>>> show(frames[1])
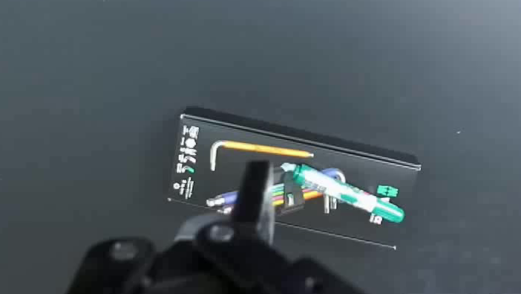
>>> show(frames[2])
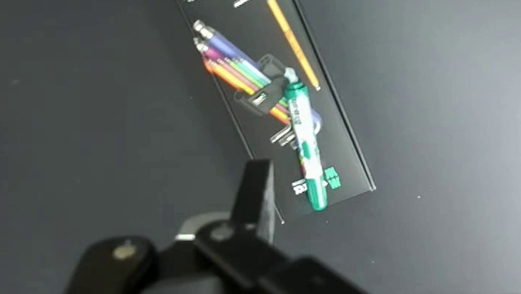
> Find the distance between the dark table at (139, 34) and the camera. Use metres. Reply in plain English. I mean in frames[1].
The dark table at (139, 34) sits 0.553 m from the camera.
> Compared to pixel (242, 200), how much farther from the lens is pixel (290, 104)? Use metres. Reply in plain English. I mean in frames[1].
Along the depth axis, pixel (290, 104) lies beyond pixel (242, 200) by 0.426 m.
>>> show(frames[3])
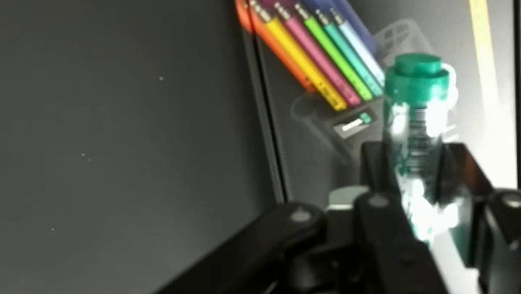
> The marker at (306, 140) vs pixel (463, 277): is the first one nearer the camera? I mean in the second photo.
yes
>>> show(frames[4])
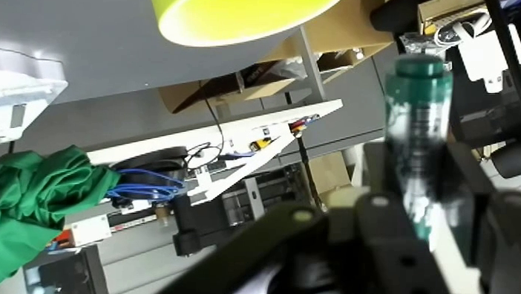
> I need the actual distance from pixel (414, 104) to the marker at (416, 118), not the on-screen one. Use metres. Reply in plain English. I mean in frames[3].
Pixel (414, 104) and the marker at (416, 118) sit about 0.004 m from each other.
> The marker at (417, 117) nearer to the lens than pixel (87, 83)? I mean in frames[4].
yes
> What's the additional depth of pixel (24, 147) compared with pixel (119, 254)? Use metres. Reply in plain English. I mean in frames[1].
Seen from the camera, pixel (24, 147) lies further off than pixel (119, 254) by about 0.500 m.
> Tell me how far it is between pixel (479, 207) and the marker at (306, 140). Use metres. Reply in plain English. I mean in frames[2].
Going straight from pixel (479, 207) to the marker at (306, 140) covers 0.196 m.
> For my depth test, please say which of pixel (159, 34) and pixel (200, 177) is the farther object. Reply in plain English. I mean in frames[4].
Out of pixel (159, 34) and pixel (200, 177), the one further from the camera is pixel (200, 177).
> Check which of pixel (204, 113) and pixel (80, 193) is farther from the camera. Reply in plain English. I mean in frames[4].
For pixel (204, 113) versus pixel (80, 193), the deeper object is pixel (204, 113).
